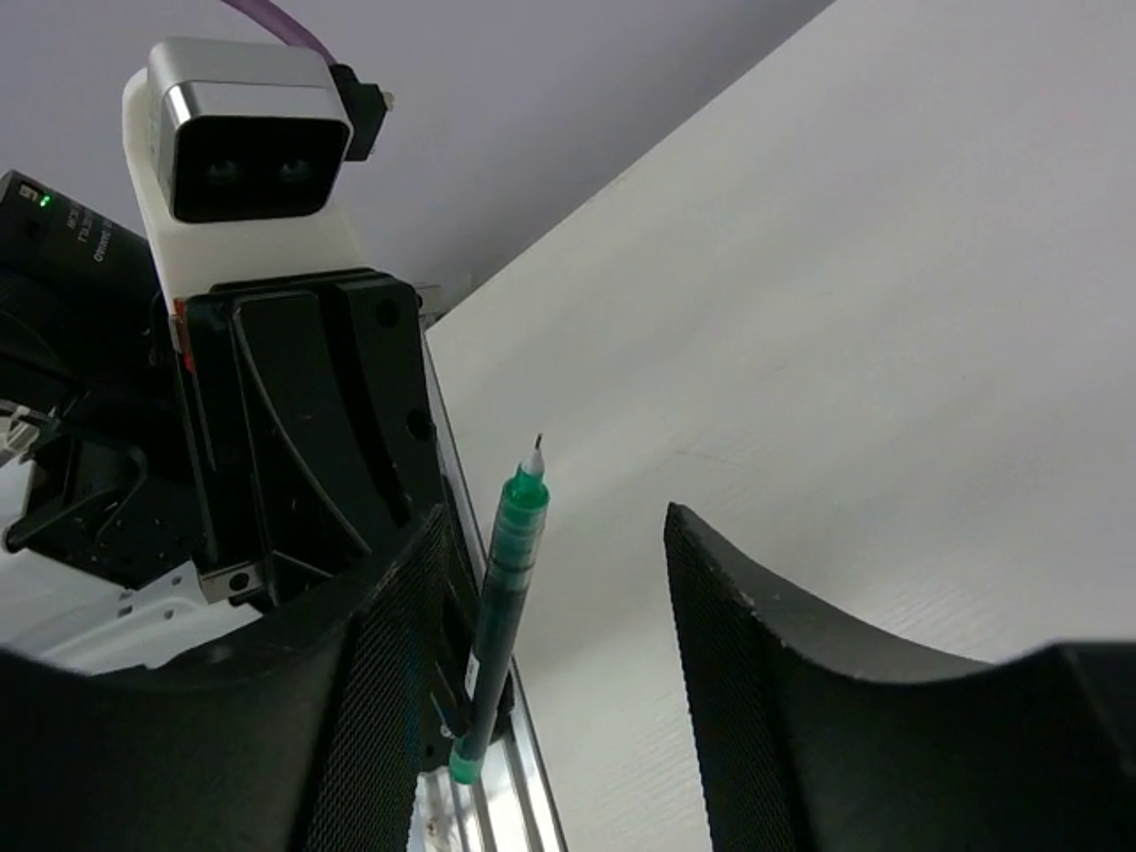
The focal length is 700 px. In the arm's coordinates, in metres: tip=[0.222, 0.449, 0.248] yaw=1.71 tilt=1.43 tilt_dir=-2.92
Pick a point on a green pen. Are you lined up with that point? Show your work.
Green pen: at (497, 613)
Where the gripper would land if lowered vertically: (556, 524)
Gap right in the image ≈ -0.016 m
Gap up in the image ≈ -0.017 m
Image right, in the arm's axes = (cos(yaw), sin(yaw)) = (cos(1.71), sin(1.71)) = (-0.139, 0.990)
Image up, in the arm's axes = (-sin(yaw), cos(yaw)) = (-0.990, -0.139)
Move = gap right · image right + gap up · image up = -0.016 · (-0.139, 0.990) + (-0.017) · (-0.990, -0.139) = (0.019, -0.013) m
Goal = tip + move = (0.222, 0.449) + (0.019, -0.013) = (0.241, 0.436) m
Length of the move = √(0.019² + (-0.013)²) = 0.023 m
Lined up (within 0.02 m)? 0.023 ≥ 0.02, so no
